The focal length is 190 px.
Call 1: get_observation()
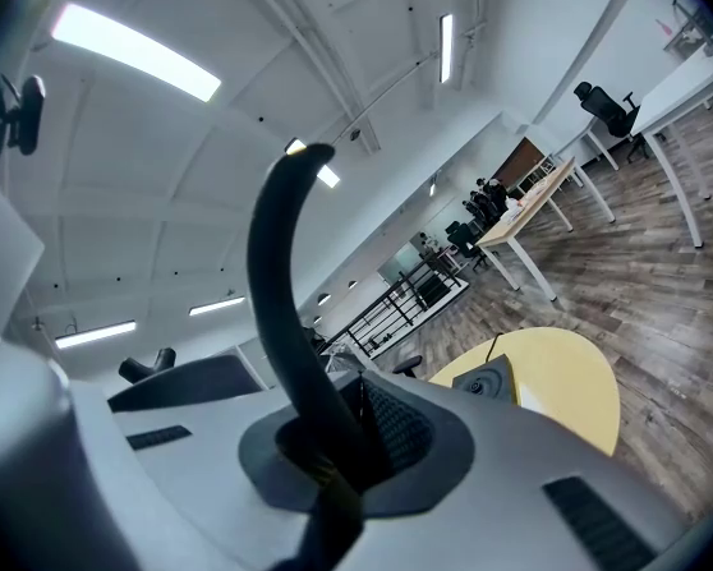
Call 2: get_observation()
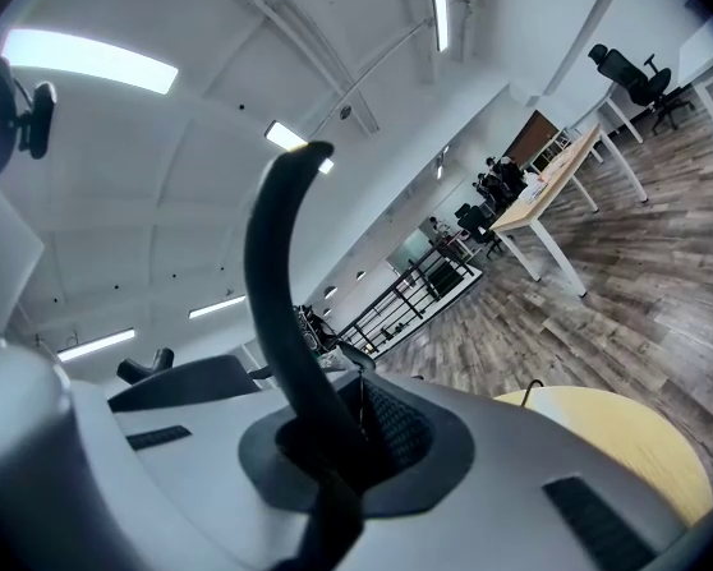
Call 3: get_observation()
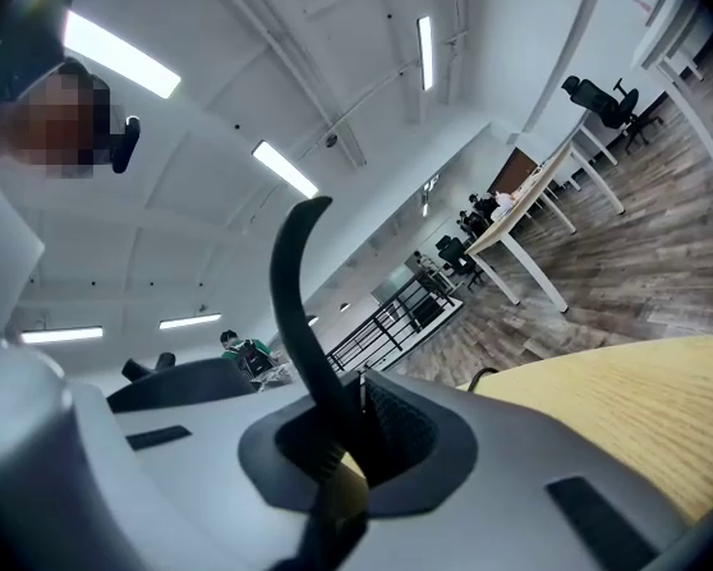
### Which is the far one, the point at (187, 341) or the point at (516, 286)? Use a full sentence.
Comparing the point at (187, 341) with the point at (516, 286), the object at greater depth is the point at (187, 341).

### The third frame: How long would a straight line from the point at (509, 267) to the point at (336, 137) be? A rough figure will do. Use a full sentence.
The direct distance between the point at (509, 267) and the point at (336, 137) works out to 11 ft.

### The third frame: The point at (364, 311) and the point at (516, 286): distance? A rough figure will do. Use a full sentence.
The actual distance between the point at (364, 311) and the point at (516, 286) is close to 12 ft.

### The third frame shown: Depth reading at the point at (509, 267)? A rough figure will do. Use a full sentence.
From the look of it, the point at (509, 267) is 9 ft from the camera.

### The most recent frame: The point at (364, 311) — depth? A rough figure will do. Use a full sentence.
Looking through the camera, the point at (364, 311) is about 17 ft away.

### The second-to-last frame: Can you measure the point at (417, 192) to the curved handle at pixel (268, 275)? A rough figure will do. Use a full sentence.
The curved handle at pixel (268, 275) lies at a distance from the point at (417, 192) of about 19 ft.

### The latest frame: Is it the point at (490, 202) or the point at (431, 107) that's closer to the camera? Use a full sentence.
Of the point at (431, 107) and the point at (490, 202), the one nearer the lens is the point at (431, 107).

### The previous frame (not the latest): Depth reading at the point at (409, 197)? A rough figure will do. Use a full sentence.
Along the camera's viewing axis, the point at (409, 197) is 16 ft out.

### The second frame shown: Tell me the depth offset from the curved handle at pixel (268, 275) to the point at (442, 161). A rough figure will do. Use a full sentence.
The difference in camera distance, the point at (442, 161) minus the curved handle at pixel (268, 275), is 15 ft.

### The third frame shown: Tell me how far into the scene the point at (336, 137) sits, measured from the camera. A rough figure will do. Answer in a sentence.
The camera's distance to the point at (336, 137) comes out to 7 ft.

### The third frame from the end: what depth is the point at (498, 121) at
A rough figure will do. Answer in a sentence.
The camera's distance to the point at (498, 121) comes out to 10 ft.

